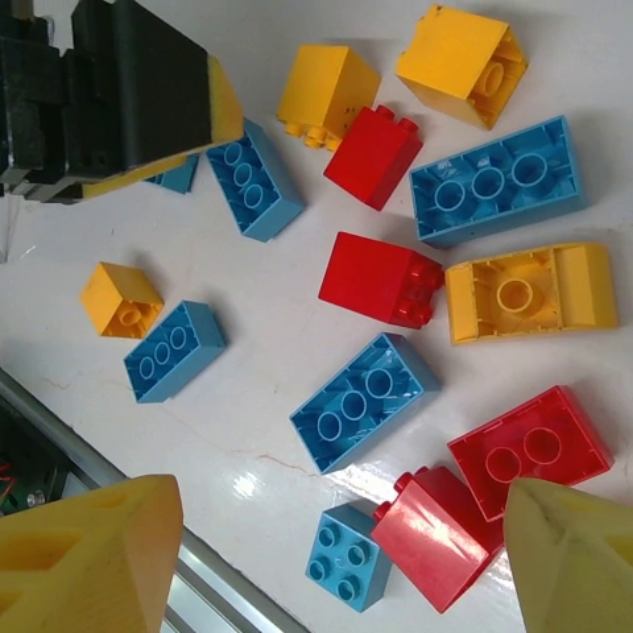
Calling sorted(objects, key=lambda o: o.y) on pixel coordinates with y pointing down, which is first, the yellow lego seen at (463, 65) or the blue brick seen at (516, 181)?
the yellow lego

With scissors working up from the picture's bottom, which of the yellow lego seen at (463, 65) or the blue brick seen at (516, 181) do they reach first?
the blue brick

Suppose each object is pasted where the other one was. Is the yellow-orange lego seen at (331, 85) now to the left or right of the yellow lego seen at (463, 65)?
right

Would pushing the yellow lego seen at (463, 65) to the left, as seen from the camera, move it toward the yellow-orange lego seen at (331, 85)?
yes

